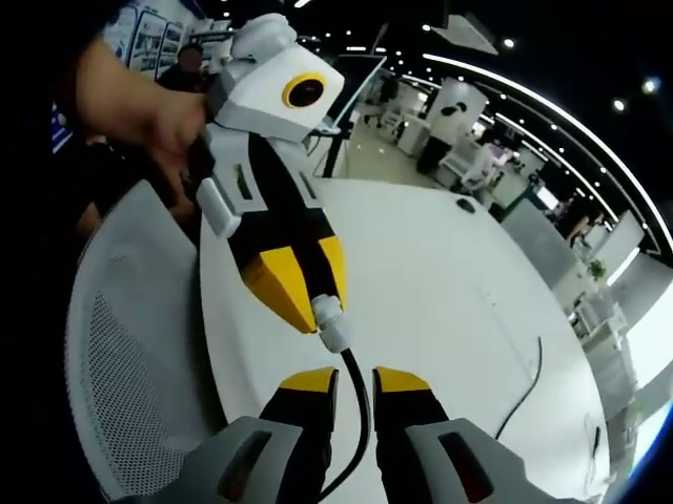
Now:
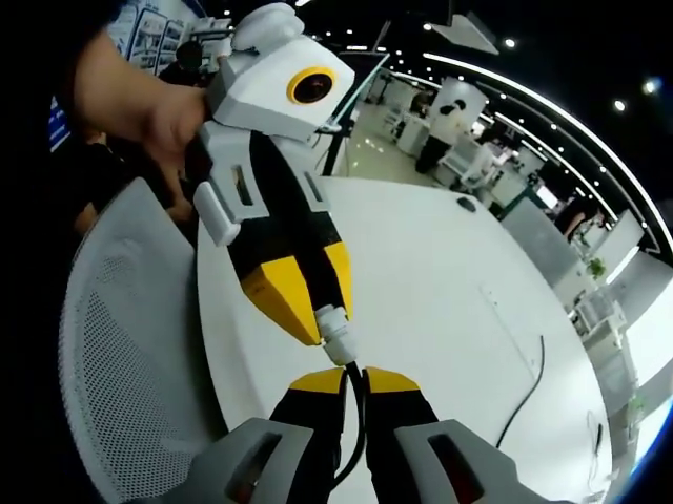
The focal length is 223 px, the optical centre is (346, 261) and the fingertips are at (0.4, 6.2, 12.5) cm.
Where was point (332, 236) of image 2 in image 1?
[326, 231]
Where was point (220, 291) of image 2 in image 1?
[223, 291]
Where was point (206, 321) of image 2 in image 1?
[208, 319]
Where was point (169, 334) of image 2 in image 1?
[172, 331]
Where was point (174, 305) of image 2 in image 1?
[177, 303]
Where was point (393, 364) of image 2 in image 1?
[398, 364]
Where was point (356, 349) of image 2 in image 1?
[350, 336]
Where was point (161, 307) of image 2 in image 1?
[165, 305]
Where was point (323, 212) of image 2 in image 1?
[317, 208]
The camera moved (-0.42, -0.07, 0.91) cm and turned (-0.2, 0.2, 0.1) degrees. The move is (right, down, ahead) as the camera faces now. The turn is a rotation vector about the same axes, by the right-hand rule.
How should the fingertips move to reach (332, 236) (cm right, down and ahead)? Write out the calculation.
Match in image 1: (326, 231)
Lens distortion: small
Without the rotation = (326, 231) rotated by (0.2, -0.2, -0.1) degrees = (325, 230)
Parallax in x = 325 - 332 = -7 px, too small to triangulate
Depth ≈ 13.1 cm
Right of the camera = (x - centre x) * depth / focal length = (332 - 346) * 13.1 / 223 = -0.8 cm
Down from the camera = (y - centre y) * depth / focal length = (236 - 261) * 13.1 / 223 = -1.5 cm
Offset = (right, down, depth) - fingertips = (-0.8, -1.5, 13.1) - (0.4, 6.2, 12.5) = (-1.2, -7.7, 0.6) cm
Is that point where the fingertips would close? no
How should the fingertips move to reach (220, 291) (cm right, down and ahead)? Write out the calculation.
Match in image 1: (223, 291)
Lens distortion: too large to triangulate
Depth ≈ 28.4 cm
Right of the camera ≈ -18.3 cm
Down from the camera ≈ 4.4 cm
Offset = (right, down, depth) - fingertips = (-18.3, 4.4, 28.4) - (0.4, 6.2, 12.5) = (-18.7, -1.8, 15.9) cm
Is that point where the fingertips would close? no
